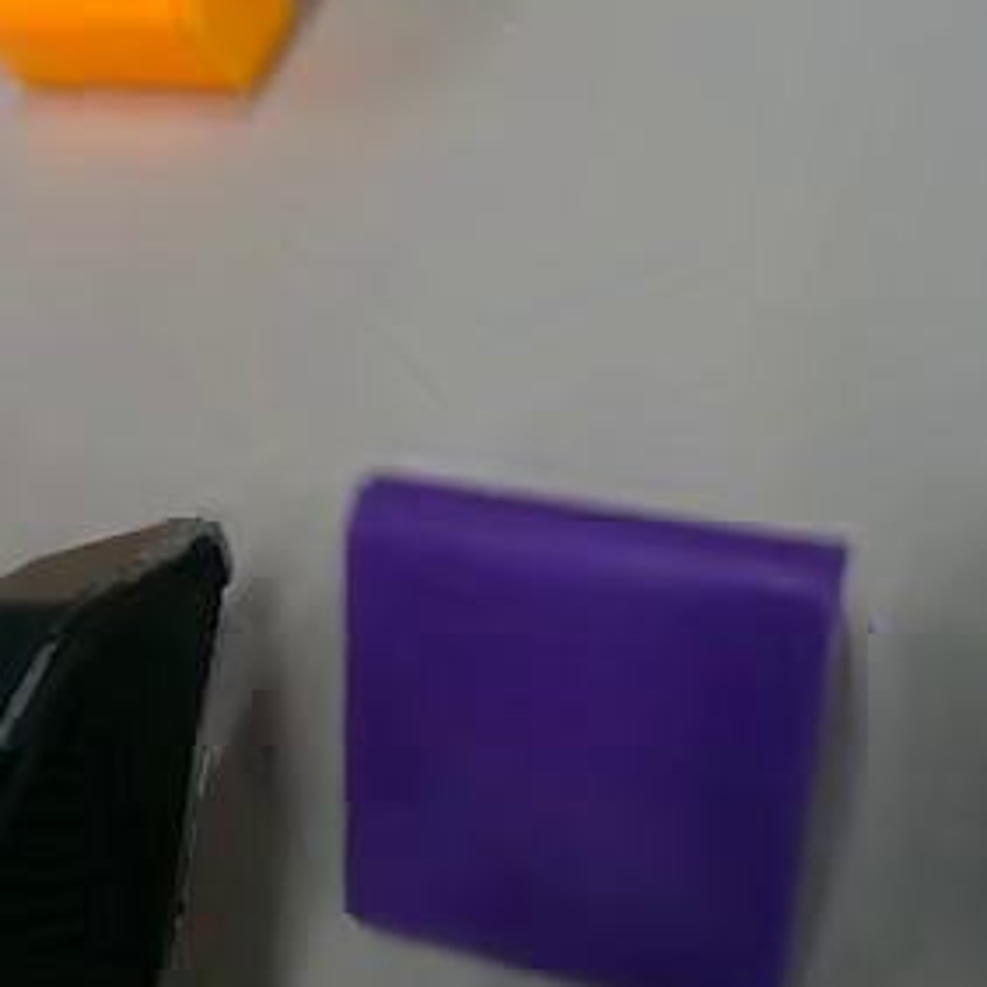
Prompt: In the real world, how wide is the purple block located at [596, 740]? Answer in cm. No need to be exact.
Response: 3 cm.

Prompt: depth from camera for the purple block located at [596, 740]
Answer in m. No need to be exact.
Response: 0.08 m.

